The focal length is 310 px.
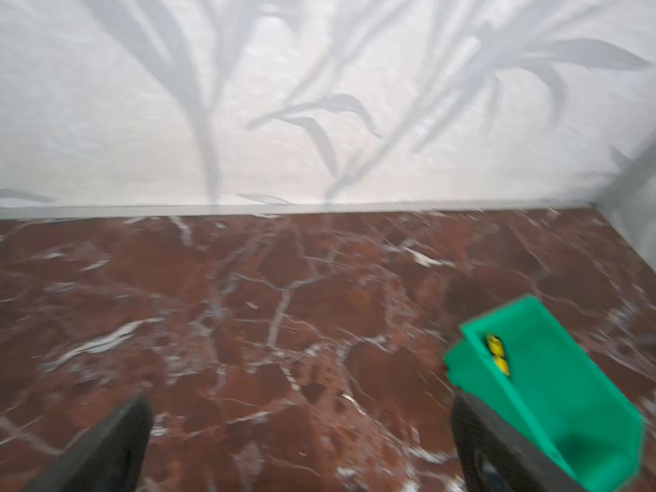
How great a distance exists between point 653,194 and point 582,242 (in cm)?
18.3

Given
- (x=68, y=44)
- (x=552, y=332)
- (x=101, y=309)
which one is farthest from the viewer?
(x=552, y=332)

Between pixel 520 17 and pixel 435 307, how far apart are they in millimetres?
371

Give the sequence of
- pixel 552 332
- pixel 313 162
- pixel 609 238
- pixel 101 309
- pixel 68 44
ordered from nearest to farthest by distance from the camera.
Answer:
pixel 68 44 < pixel 101 309 < pixel 552 332 < pixel 313 162 < pixel 609 238

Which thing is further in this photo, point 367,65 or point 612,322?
point 612,322

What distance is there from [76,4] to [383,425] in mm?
534

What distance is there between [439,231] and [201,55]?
44.5 cm

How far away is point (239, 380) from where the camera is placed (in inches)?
14.16

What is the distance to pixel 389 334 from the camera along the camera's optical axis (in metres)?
0.434

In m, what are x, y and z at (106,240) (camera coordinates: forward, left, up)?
(0.426, 0.322, 0.008)

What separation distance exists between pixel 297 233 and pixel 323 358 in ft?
0.621

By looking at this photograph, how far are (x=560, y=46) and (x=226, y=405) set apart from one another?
2.026 ft

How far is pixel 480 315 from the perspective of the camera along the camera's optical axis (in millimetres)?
484

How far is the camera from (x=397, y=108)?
47.3 centimetres

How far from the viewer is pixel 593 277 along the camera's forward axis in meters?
0.575

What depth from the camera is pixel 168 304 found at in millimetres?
392

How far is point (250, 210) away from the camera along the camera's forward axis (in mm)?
518

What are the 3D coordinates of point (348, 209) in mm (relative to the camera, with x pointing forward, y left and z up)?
(576, -34, 64)

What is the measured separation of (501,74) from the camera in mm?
469

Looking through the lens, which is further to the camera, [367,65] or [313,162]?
[313,162]

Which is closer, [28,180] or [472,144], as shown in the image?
[28,180]

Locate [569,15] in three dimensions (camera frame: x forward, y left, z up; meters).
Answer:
(0.428, -0.310, 0.280)

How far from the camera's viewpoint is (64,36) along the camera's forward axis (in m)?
0.308
